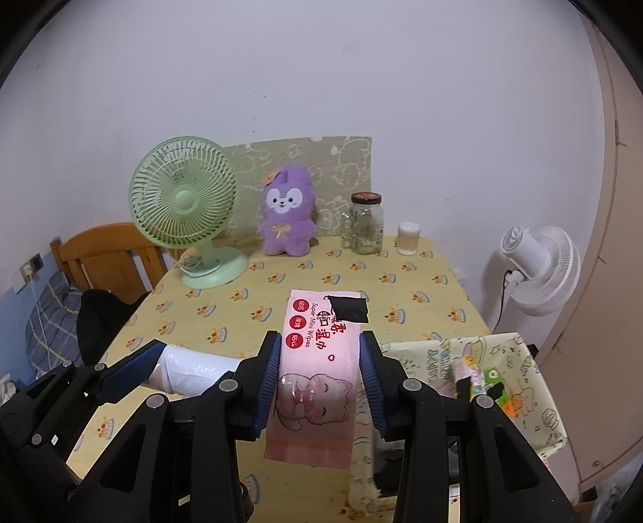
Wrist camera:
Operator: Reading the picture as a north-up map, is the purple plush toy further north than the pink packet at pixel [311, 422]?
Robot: Yes
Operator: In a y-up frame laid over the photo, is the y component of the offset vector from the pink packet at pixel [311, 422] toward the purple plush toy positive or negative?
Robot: Positive
